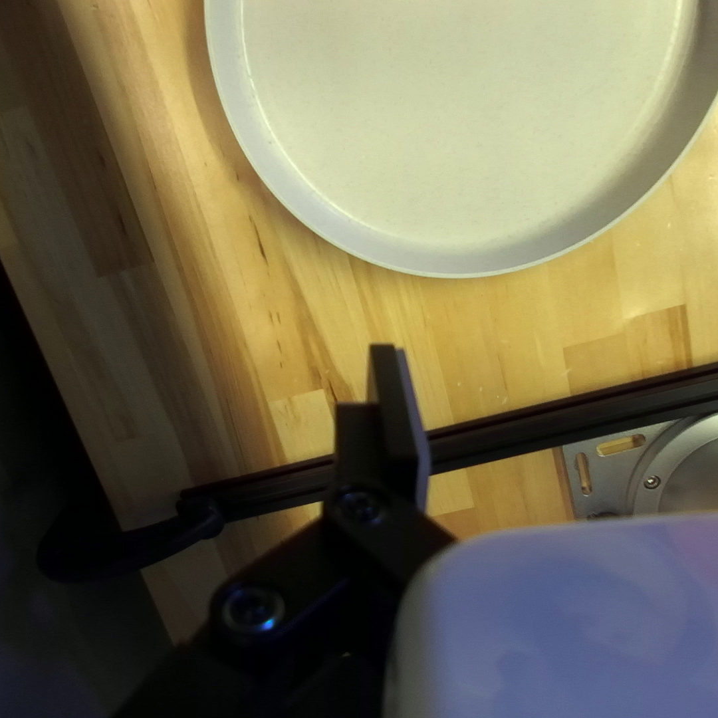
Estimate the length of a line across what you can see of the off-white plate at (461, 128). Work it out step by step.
Actual span ≈ 22.3 cm
Opposite edges: (237, 138), (692, 138)
Span in pixels = 692 − 237 = 455 px
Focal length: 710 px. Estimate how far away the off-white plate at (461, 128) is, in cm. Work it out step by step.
Distance = focal length × actual span / span in pixels = 710 × 22.3 / 455 = 34.8 cm
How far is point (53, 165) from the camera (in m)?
0.377
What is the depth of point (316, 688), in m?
0.098
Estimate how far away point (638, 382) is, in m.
0.411
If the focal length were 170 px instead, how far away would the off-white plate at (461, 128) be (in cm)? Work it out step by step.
Distance = focal length × actual span / span in pixels = 170 × 22.3 / 455 = 8.3 cm
